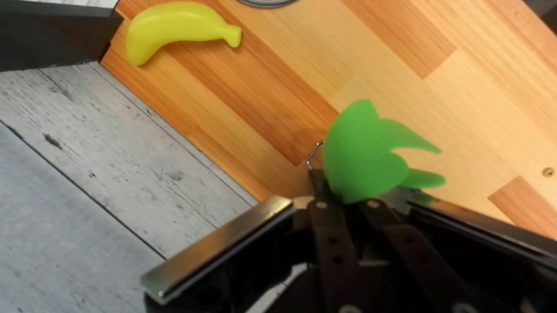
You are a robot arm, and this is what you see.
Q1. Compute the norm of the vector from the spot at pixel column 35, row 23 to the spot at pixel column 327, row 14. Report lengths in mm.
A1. That's roughly 194 mm.

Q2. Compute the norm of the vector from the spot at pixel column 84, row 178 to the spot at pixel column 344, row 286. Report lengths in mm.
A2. That's roughly 173 mm.

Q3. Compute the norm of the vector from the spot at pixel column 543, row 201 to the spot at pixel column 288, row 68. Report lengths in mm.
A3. That's roughly 236 mm.

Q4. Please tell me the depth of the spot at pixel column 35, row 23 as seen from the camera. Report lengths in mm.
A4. Roughly 194 mm.

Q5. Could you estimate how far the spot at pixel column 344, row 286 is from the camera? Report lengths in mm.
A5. It's 76 mm away.

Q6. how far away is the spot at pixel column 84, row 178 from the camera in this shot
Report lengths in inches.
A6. It's 7.4 in away.

